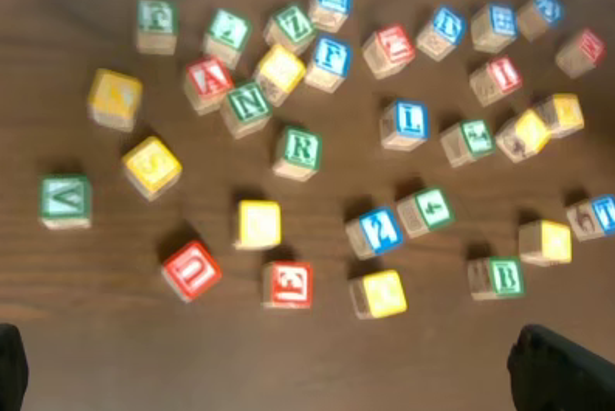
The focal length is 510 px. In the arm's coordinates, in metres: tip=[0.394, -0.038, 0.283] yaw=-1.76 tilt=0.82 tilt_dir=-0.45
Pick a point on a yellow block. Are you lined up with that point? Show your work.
Yellow block: pixel (381, 284)
Going straight down, the gripper lands at: (152, 350)
Error right in the picture: about 0.166 m
Error up in the picture: about 0.049 m
Picture right, in the arm's axes = (cos(yaw), sin(yaw)) = (cos(-1.76), sin(-1.76)) = (-0.188, -0.982)
Picture up, in the arm's axes = (-sin(yaw), cos(yaw)) = (0.982, -0.188)
Move = error right * picture right + error up * picture up = 0.166 * (-0.188, -0.982) + 0.049 * (0.982, -0.188) = (0.017, -0.172) m
Goal = tip + move = (0.394, -0.038) + (0.017, -0.172) = (0.411, -0.210) m
Distance to move = sqrt(0.017^2 + (-0.172)^2) = 0.173 m
Lined up (within 0.02 m)? 0.173 >= 0.02, so no
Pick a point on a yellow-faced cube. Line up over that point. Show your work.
Yellow-faced cube: pixel (113, 96)
Going straight down, the gripper lands at: (152, 350)
Error right in the picture: about -0.045 m
Error up in the picture: about 0.176 m
Picture right, in the arm's axes = (cos(yaw), sin(yaw)) = (cos(-1.76), sin(-1.76)) = (-0.188, -0.982)
Picture up, in the arm's axes = (-sin(yaw), cos(yaw)) = (0.982, -0.188)
Move = error right * picture right + error up * picture up = -0.045 * (-0.188, -0.982) + 0.176 * (0.982, -0.188) = (0.181, 0.011) m
Goal = tip + move = (0.394, -0.038) + (0.181, 0.011) = (0.575, -0.027) m
Distance to move = sqrt(0.181^2 + 0.011^2) = 0.181 m
Lined up to begin with (within 0.02 m)? 0.181 >= 0.02, so no
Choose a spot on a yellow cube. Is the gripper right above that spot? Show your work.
Yellow cube: pixel (152, 165)
Going straight down, the gripper lands at: (152, 350)
Error right in the picture: about -0.013 m
Error up in the picture: about 0.127 m
Picture right, in the arm's axes = (cos(yaw), sin(yaw)) = (cos(-1.76), sin(-1.76)) = (-0.188, -0.982)
Picture up, in the arm's axes = (-sin(yaw), cos(yaw)) = (0.982, -0.188)
Move = error right * picture right + error up * picture up = -0.013 * (-0.188, -0.982) + 0.127 * (0.982, -0.188) = (0.127, -0.011) m
Goal = tip + move = (0.394, -0.038) + (0.127, -0.011) = (0.521, -0.049) m
Distance to move = sqrt(0.127^2 + (-0.011)^2) = 0.127 m
Lined up (within 0.02 m)? 0.127 >= 0.02, so no
